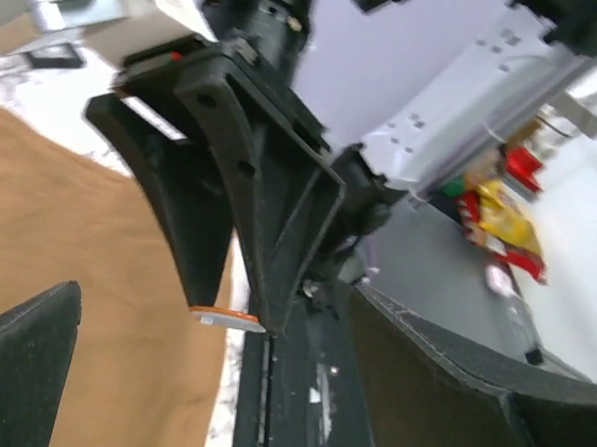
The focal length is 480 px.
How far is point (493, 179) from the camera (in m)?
0.943
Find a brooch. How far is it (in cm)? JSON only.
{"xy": [229, 320], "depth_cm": 23.2}
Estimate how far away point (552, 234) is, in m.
2.367
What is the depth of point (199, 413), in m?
0.393
